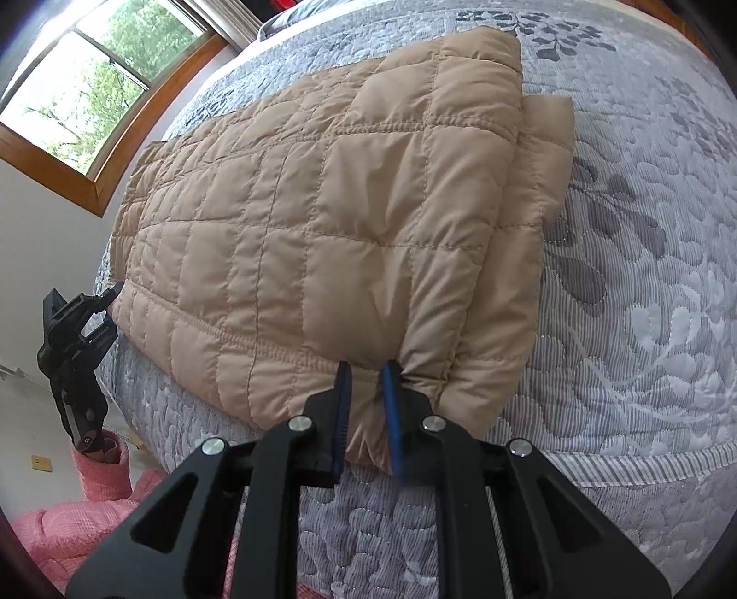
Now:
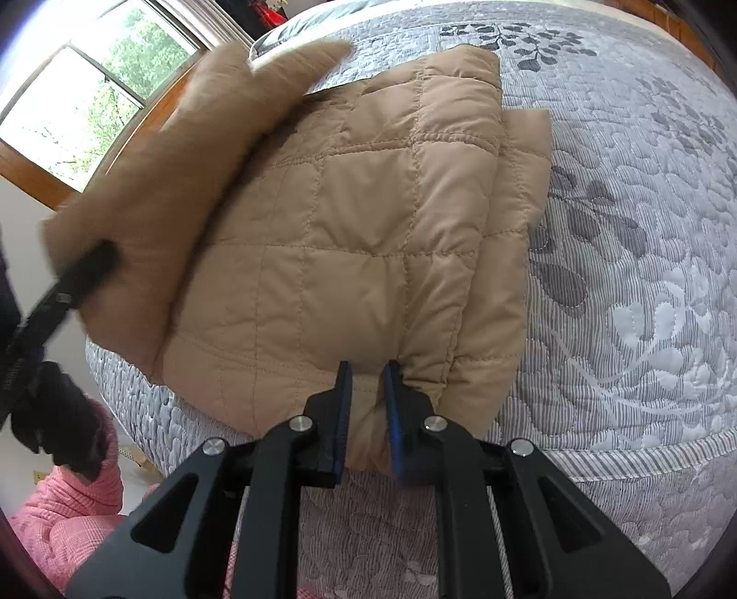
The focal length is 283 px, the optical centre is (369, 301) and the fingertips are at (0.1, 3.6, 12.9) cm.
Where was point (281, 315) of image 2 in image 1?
[282, 301]
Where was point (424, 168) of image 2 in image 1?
[435, 155]
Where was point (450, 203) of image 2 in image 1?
[460, 193]
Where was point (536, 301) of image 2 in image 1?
[555, 296]
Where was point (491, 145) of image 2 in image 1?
[508, 132]
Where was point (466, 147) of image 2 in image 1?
[481, 133]
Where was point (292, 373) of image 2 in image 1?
[291, 359]
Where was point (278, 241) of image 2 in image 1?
[281, 223]
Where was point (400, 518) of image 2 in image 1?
[401, 517]
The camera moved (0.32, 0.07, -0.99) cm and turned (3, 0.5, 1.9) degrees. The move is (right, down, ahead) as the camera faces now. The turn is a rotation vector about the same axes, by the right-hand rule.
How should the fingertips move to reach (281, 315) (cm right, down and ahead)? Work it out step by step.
In image 1: (282, 301)
Lens distortion: small
Corrected for the turn = (282, 301) rotated by (-3, -0.5, -1.9) degrees = (279, 319)
Parallax in y = 319 - 315 = 4 px, too small to triangulate
Depth by eye ≈ 13.6 cm
Right of the camera ≈ -4.4 cm
Down from the camera ≈ 0.7 cm
From the fingertips = (right, down, depth) - fingertips = (-4.4, 0.7, 13.6) - (0.1, 3.6, 12.9) = (-4.5, -2.9, 0.7) cm
Between the fingers? no
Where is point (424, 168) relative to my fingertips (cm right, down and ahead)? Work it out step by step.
In image 1: (435, 155)
Lens distortion: too large to triangulate
Depth by eye ≈ 11.7 cm
Right of the camera ≈ 2.5 cm
Down from the camera ≈ -6.0 cm
From the fingertips = (right, down, depth) - fingertips = (2.5, -6.0, 11.7) - (0.1, 3.6, 12.9) = (2.4, -9.6, -1.2) cm
Between the fingers? no
